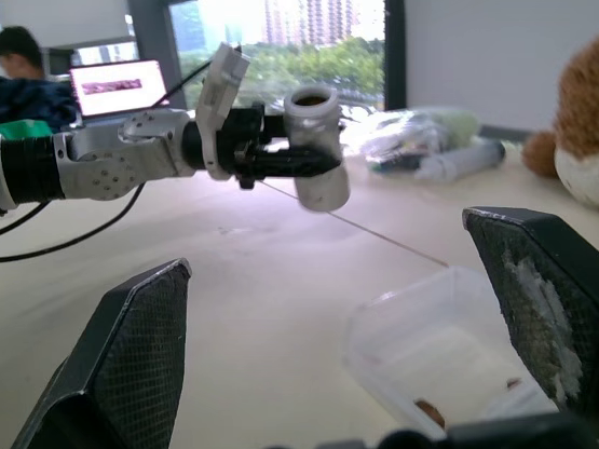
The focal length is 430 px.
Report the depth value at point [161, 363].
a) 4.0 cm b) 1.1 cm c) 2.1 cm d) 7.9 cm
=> d)
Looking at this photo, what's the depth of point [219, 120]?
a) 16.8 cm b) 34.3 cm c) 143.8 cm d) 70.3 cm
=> b)
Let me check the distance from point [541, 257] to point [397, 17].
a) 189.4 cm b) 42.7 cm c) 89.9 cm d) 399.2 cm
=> c)
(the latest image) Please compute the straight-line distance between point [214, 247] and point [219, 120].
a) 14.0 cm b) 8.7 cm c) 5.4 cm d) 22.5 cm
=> a)
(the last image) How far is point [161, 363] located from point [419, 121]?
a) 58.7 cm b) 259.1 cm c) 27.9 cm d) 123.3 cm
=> a)
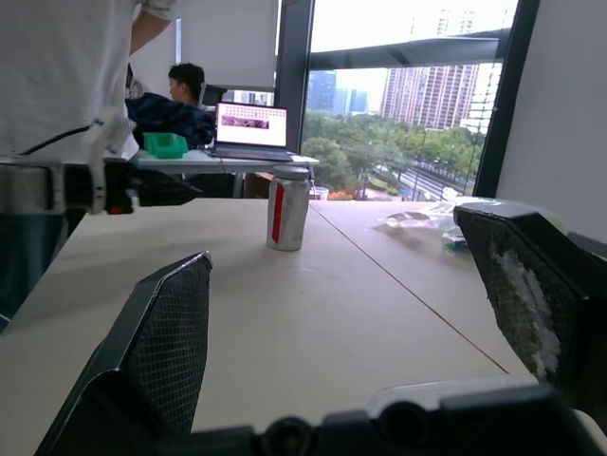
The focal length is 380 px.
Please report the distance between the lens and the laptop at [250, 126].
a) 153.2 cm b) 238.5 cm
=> a)
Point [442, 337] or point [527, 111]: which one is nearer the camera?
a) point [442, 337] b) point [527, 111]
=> a)
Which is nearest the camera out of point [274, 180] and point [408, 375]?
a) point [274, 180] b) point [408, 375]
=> b)
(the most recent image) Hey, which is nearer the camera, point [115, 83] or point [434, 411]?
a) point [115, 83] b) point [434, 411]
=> b)
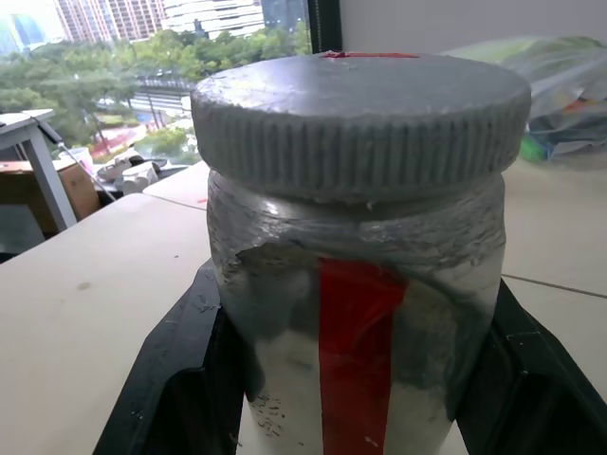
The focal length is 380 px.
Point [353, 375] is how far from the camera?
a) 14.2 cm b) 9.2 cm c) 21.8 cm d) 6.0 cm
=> d)
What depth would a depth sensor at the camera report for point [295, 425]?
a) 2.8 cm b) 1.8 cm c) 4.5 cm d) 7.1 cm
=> d)
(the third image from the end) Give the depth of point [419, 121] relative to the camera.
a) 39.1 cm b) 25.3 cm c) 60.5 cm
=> c)
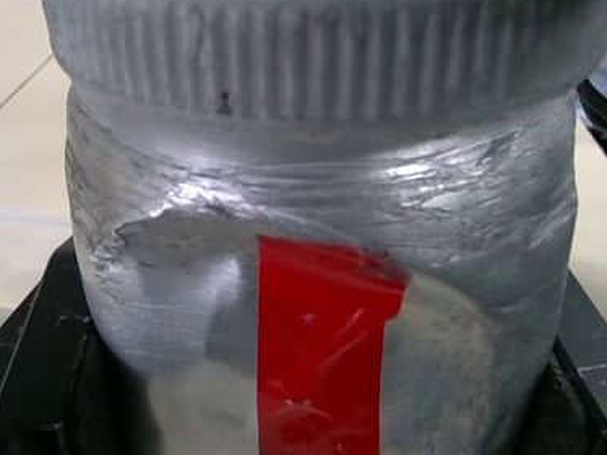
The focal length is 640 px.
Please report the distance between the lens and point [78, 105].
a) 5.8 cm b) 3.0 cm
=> a)
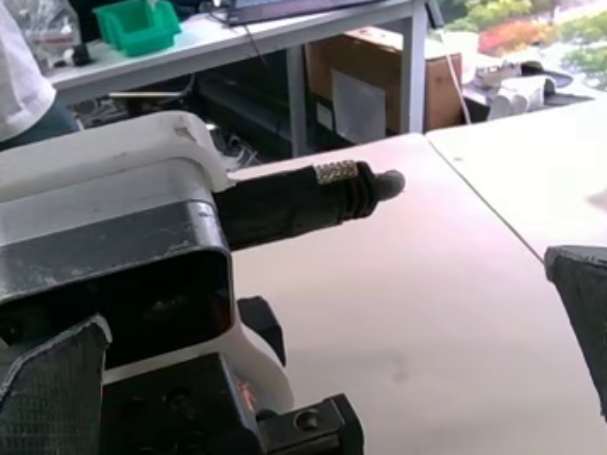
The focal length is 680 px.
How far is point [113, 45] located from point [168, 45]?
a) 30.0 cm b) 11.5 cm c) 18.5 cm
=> b)
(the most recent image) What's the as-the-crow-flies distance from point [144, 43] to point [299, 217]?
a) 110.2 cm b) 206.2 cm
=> a)
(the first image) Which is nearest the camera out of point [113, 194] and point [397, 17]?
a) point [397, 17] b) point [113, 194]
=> b)
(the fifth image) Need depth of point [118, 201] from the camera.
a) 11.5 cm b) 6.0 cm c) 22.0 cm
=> a)
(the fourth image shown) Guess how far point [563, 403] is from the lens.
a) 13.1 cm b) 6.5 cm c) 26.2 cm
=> b)
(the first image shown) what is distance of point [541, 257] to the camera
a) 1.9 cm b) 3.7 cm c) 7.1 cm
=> c)
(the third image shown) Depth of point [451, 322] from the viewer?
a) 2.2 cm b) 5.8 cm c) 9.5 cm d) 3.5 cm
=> b)
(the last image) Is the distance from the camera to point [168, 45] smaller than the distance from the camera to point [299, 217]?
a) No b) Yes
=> a)
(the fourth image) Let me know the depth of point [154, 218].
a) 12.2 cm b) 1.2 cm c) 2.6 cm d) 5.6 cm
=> d)
